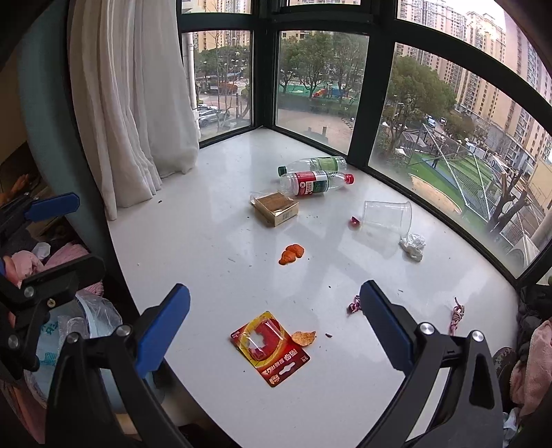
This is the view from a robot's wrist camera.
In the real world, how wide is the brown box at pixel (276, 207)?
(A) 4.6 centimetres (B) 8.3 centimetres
B
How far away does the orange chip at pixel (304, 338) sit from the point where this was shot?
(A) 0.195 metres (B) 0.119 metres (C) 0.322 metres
C
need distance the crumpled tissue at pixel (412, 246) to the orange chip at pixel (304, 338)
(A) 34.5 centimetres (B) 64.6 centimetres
A
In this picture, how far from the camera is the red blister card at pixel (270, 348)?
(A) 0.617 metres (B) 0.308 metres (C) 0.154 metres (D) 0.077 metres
B
